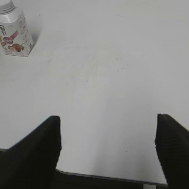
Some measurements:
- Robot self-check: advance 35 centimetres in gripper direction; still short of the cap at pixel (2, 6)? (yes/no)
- no
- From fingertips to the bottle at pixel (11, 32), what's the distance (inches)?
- 12.8 inches from the fingertips.
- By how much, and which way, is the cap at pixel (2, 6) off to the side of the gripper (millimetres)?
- For the cap at pixel (2, 6): 173 millimetres to the left.
